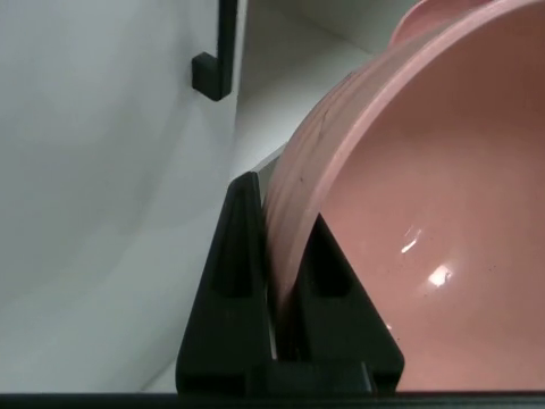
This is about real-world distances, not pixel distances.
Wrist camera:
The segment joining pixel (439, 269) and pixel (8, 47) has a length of 199 mm.
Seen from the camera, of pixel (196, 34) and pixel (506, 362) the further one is pixel (196, 34).
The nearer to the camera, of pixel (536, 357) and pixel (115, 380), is pixel (536, 357).
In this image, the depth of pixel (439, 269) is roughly 171 mm.
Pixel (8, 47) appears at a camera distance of 133 mm.
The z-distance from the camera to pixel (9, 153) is 157 mm.
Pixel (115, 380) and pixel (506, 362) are 388 mm apart.
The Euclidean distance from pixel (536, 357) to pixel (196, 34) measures 224 mm.
